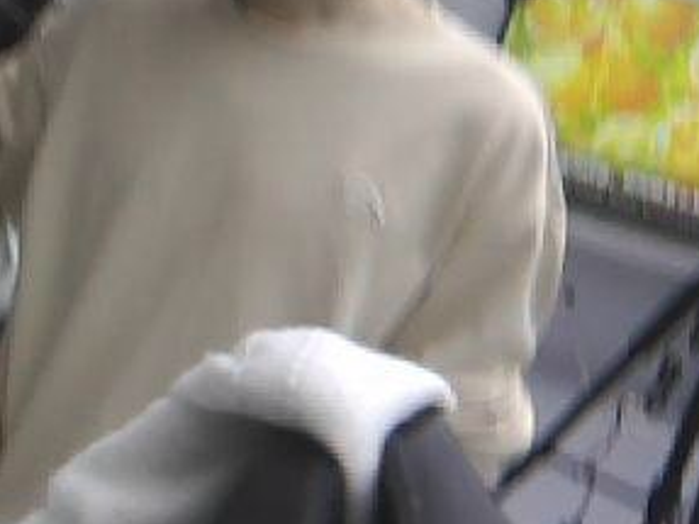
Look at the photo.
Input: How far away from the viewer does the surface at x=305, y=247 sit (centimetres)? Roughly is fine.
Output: 88
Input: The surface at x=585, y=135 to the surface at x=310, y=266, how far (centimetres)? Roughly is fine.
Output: 345
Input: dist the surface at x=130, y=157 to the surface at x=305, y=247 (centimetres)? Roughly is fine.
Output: 16
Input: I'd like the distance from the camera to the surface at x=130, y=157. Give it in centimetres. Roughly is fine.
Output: 92
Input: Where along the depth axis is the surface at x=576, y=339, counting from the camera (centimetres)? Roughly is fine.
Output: 420
